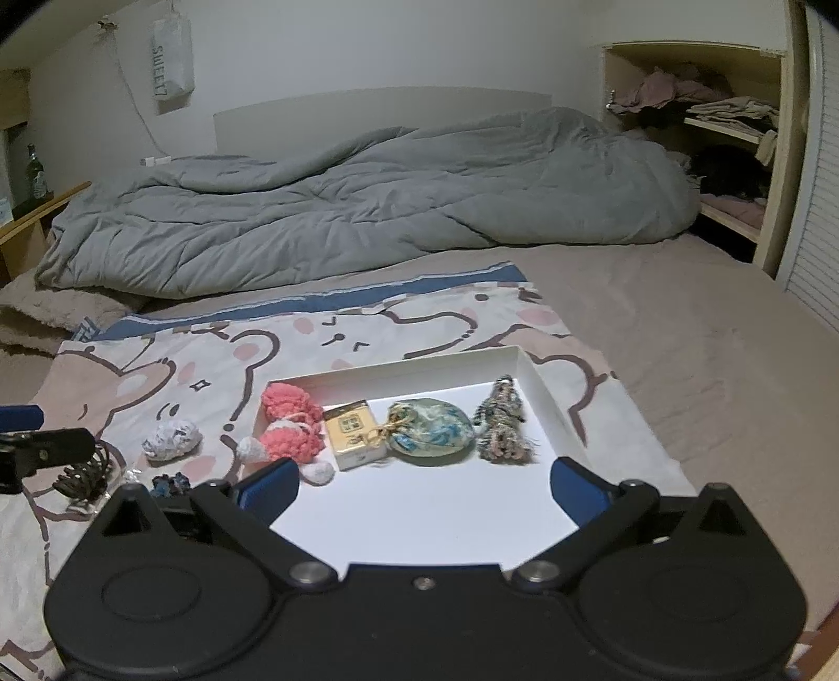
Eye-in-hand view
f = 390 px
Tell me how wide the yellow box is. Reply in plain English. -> Somewhere near 5.6 cm.
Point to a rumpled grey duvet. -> (367, 210)
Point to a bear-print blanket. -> (173, 377)
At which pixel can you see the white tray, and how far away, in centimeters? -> (420, 364), 46.6 cm
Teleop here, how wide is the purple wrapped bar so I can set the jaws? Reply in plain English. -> I can't answer that: there isn't a purple wrapped bar in the photo.
